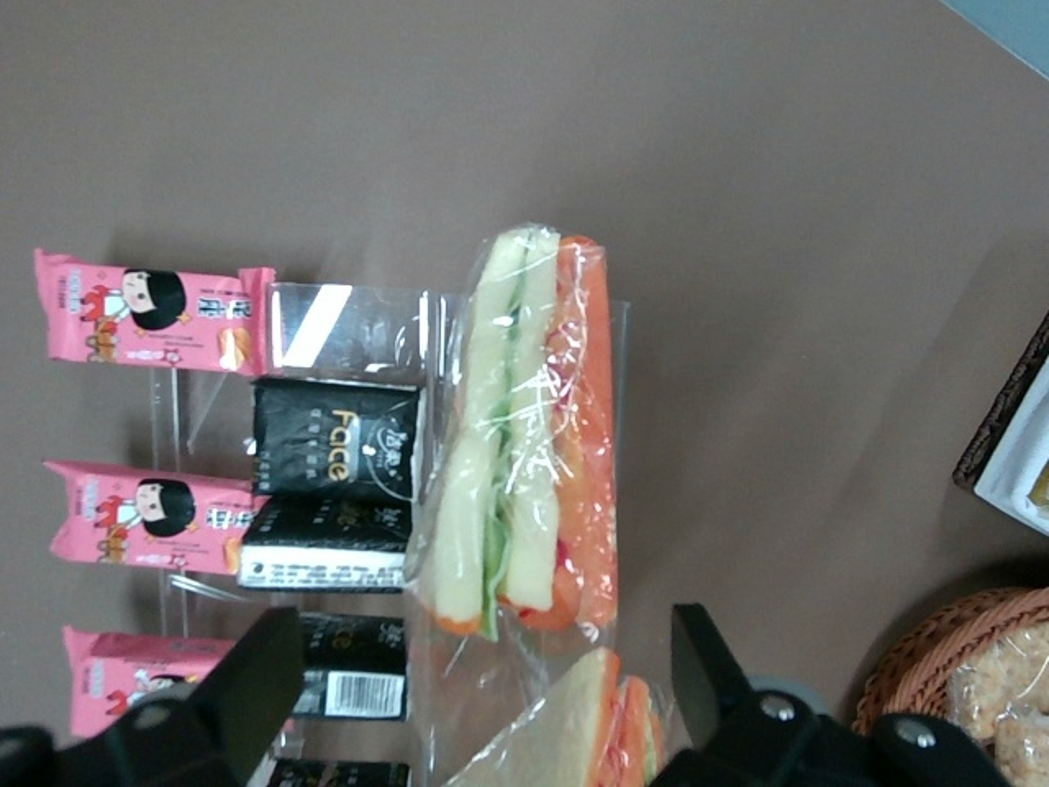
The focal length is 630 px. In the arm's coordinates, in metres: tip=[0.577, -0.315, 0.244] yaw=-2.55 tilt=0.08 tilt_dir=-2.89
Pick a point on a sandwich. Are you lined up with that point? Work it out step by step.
Sandwich: at (522, 536)
Going straight down, the gripper lands at: (491, 536)
Gap right in the image ≈ 0.009 m
Gap up in the image ≈ 0.000 m
Image right, in the arm's axes = (cos(yaw), sin(yaw)) = (cos(-2.55), sin(-2.55)) = (-0.830, -0.558)
Image up, in the arm's axes = (-sin(yaw), cos(yaw)) = (0.558, -0.830)
Move = gap right · image right + gap up · image up = 0.009 · (-0.830, -0.558) + 0.000 · (0.558, -0.830) = (-0.007, -0.005) m
Goal = tip + move = (0.577, -0.315) + (-0.007, -0.005) = (0.570, -0.320) m
Length of the move = √((-0.007)² + (-0.005)²) = 0.009 m
Lined up (within 0.02 m)? 0.009 < 0.02, so yes
